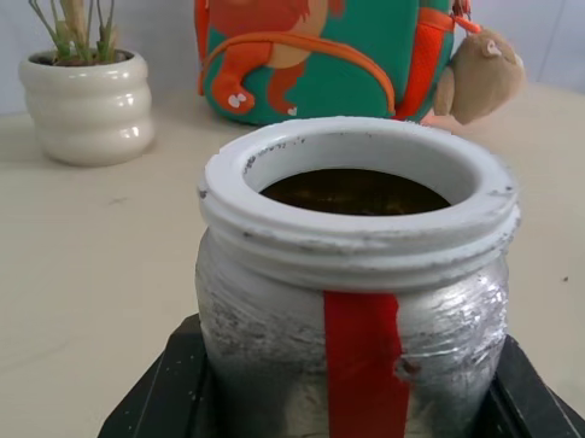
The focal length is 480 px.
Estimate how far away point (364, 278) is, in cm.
5.4
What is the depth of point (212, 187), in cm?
6.1
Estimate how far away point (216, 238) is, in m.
0.061
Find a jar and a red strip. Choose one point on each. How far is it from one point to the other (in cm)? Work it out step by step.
Jar: at (354, 328), depth ≈ 5.6 cm
Red strip: at (367, 397), depth ≈ 5.9 cm
Offset across the image ≈ 0.9 cm
Depth offset = 5.9 - 5.6 = 0.3 cm
Total distance = sqrt(offset across the image^2 + depth offset^2) = sqrt(0.9^2 + 0.3^2) = 0.9 cm
